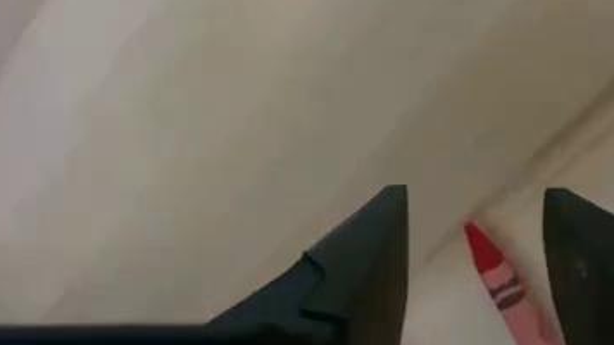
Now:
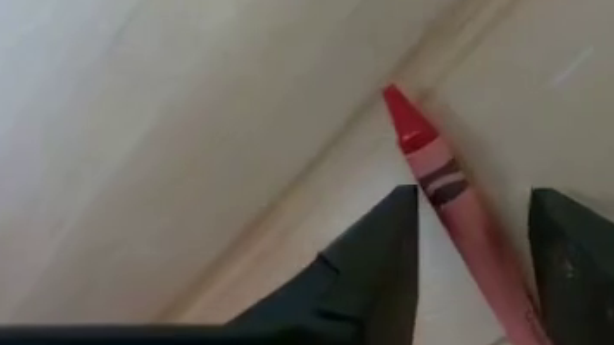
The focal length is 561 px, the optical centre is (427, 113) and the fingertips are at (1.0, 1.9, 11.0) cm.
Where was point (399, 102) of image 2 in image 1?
[476, 235]
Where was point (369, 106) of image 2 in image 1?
[452, 238]
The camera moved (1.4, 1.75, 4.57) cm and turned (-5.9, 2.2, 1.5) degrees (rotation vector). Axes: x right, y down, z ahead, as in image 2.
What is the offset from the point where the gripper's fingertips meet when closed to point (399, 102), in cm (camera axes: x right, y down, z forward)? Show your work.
Same point in image 1: (476, 235)
Lens distortion: small
With the camera's turn undone = (476, 235) rotated by (5.9, -2.2, -1.5) degrees = (456, 174)
Shift in y = 174 - 102 = 72 px
Pixels from centre = 174 - 113 = 61 px
Depth = (focal length * move down - pixels from centre * move ahead) / shift = (561 * 1.75 - 61 * 4.57) / 72 = (981.75 - 278.77) / 72 = 702.98 / 72 = 9.8 cm
Right of the camera = (x - centre x) * depth / focal length = (399 - 427) * 9.8 / 561 = -0.5 cm
Down from the camera = (y - centre y) * depth / focal length = (102 - 113) * 9.8 / 561 = -0.2 cm
Offset = (right, down, depth) - fingertips = (-0.5, -0.2, 9.8) - (1.0, 1.9, 11.0) = (-1.5, -2.1, -1.2) cm
Would the fingertips close on that exact spot? no
